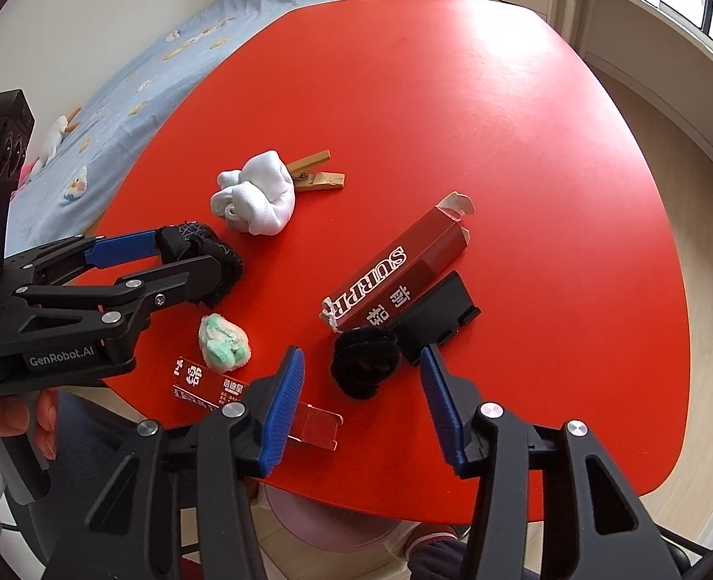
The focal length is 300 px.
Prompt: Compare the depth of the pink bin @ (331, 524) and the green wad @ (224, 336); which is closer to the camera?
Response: Pretty sure it's the green wad.

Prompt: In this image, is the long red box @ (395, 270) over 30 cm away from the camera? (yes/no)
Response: no

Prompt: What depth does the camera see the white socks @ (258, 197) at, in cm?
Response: It's 14.3 cm away.

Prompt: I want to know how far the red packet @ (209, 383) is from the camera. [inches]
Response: Maybe 5.2 in.

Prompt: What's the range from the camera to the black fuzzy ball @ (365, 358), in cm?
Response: It's roughly 11.9 cm from the lens.

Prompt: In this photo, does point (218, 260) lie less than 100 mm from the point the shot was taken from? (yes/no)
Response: no

